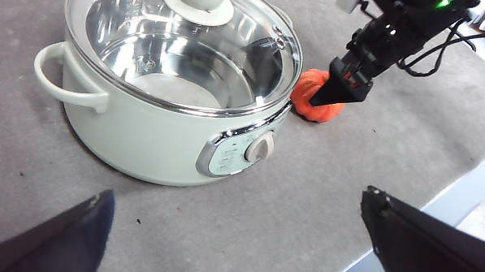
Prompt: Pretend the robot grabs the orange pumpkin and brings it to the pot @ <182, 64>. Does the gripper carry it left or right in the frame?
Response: left

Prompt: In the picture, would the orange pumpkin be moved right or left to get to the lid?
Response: left

